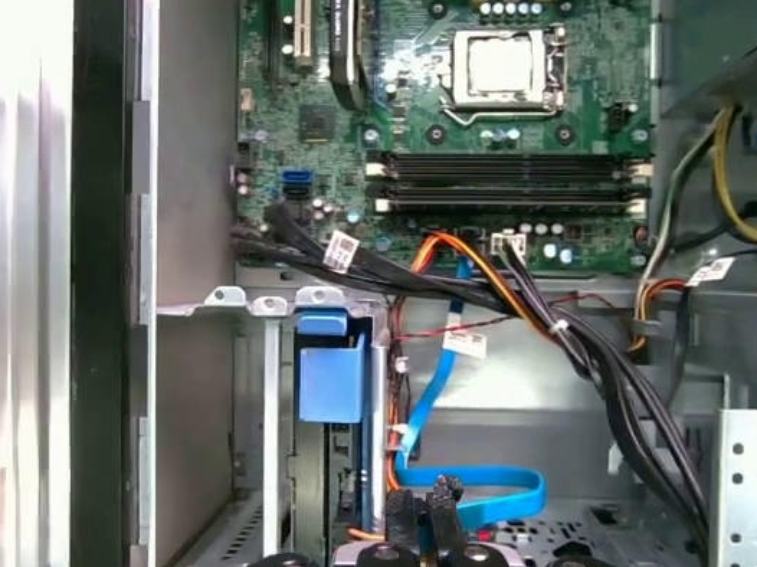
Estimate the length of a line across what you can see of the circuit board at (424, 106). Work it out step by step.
Real size ≈ 23.9 cm
Opposite edges: (241, 106), (649, 106)
Apparent size = 649 - 241 = 408 px
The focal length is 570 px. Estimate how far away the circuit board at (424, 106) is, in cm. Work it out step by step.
Depth = focal length × real size / apparent size = 570 × 23.9 / 408 = 33.4 cm
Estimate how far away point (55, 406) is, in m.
0.373
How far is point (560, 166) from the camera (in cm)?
32.6
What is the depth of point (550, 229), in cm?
32.8
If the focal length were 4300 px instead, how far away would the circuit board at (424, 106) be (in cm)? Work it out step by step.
Depth = focal length × real size / apparent size = 4300 × 23.9 / 408 = 251.9 cm
